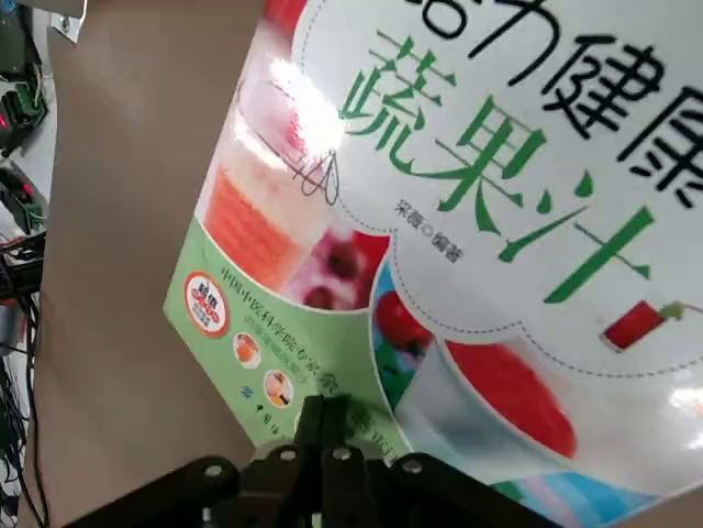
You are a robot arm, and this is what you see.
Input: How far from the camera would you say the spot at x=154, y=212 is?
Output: Somewhere near 28.6 centimetres.
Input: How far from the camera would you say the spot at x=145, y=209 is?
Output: Somewhere near 29.1 centimetres.
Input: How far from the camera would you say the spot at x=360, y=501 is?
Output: Somewhere near 8.2 centimetres.
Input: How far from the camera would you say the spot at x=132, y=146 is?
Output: Somewhere near 28.5 centimetres.
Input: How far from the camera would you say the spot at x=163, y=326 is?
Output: Somewhere near 31.0 centimetres.
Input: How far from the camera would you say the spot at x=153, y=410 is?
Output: Somewhere near 34.5 centimetres.
